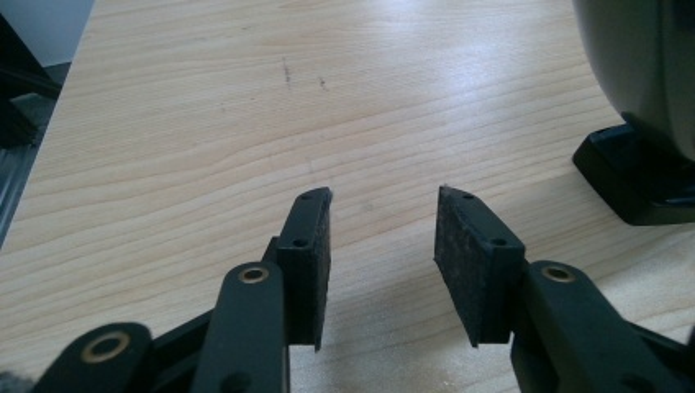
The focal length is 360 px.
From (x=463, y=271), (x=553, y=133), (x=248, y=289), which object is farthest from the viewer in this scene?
(x=553, y=133)

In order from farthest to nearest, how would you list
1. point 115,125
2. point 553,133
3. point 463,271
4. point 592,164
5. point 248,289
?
point 115,125 > point 553,133 > point 592,164 > point 463,271 > point 248,289

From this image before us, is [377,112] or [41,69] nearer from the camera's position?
[377,112]

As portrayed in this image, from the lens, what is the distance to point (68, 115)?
223 millimetres

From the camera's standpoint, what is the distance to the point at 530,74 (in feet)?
0.727

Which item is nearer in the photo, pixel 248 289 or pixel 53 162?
pixel 248 289

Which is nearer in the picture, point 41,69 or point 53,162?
point 53,162

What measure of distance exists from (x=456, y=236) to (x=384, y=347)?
59mm

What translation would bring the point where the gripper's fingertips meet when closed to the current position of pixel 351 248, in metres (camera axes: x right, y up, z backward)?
(-0.008, -0.015, -0.040)

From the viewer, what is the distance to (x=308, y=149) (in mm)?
192

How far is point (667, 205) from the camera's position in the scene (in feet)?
0.461

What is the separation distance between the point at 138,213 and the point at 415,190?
135 millimetres

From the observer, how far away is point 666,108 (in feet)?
0.330

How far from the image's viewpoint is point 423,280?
5.63 inches

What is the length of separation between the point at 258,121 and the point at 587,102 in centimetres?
19.1

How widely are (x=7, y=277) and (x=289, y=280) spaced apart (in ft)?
0.522

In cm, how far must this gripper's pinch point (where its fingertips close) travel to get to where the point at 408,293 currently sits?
4.3

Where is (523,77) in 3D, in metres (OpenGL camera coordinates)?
(0.109, 0.074, -0.220)

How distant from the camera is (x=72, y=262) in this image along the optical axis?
0.158m

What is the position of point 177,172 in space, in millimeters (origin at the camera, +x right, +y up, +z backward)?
(-90, 13, -188)

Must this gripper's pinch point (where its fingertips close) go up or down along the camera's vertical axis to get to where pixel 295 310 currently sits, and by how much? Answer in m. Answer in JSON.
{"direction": "down", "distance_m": 0.017}

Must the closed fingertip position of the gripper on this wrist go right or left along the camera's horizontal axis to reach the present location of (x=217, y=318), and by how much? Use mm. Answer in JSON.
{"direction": "left", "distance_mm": 31}

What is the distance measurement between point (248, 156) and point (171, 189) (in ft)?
0.138

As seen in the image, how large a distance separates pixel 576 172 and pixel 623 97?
2.60 inches

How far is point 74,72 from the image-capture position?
25.4cm

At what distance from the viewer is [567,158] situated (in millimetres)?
178

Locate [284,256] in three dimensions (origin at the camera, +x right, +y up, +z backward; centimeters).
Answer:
(-1.3, -1.2, -7.4)
